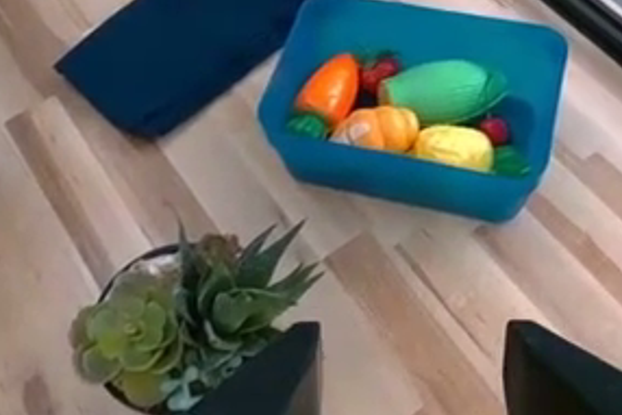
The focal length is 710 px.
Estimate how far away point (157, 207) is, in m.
0.503
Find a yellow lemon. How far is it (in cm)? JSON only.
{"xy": [455, 148], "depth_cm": 45.5}
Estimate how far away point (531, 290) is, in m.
0.457
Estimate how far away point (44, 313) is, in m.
0.469
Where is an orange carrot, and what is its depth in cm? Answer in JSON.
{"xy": [325, 85], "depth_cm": 50.2}
